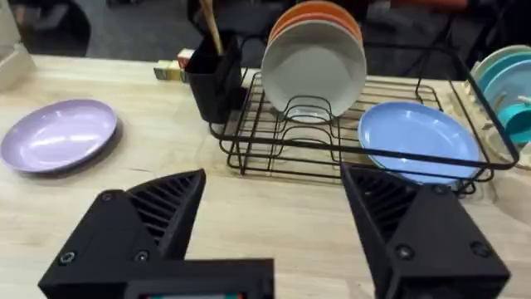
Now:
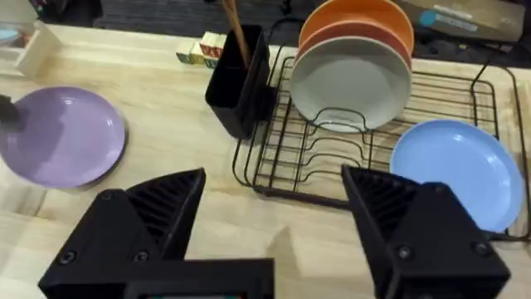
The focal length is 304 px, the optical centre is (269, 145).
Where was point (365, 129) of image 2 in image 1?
[331, 115]
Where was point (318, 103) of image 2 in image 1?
[287, 93]
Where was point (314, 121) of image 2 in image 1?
[285, 111]
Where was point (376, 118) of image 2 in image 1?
[338, 104]
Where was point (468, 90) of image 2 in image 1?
[412, 91]
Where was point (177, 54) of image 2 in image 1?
[155, 69]
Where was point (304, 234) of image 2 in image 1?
[282, 205]
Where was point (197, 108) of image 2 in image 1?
[171, 110]
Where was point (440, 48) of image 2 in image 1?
hidden
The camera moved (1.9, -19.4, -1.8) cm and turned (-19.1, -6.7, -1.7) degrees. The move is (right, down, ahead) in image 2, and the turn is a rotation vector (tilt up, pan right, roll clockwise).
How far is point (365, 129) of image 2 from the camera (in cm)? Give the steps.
In image 1: (331, 115)
Lens distortion: small
With the camera's turn undone = (331, 115) rotated by (19.1, 6.7, 1.7) degrees = (380, 5)
Disparity in y = 5 - 129 = -124 px
Pixels from centre = 5 - 145 = -140 px
Depth = (focal length · move down - pixels from centre · move ahead) / disparity = (304 · (-19.4) - (-140) · (-1.8)) / (-124) = (-5897.6 - 252) / (-124) = -6149.6 / (-124) = 49.6 cm
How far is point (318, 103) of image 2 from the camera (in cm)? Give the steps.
In image 1: (287, 93)
Lens distortion: small
With the camera's turn undone = (287, 93) rotated by (19.1, 6.7, 1.7) degrees = (331, -23)
Disparity in y = -23 - 103 = -126 px
Pixels from centre = -23 - 145 = -168 px
Depth = (focal length · move down - pixels from centre · move ahead) / disparity = (304 · (-19.4) - (-168) · (-1.8)) / (-126) = (-5897.6 - 302.4) / (-126) = -6200 / (-126) = 49.2 cm
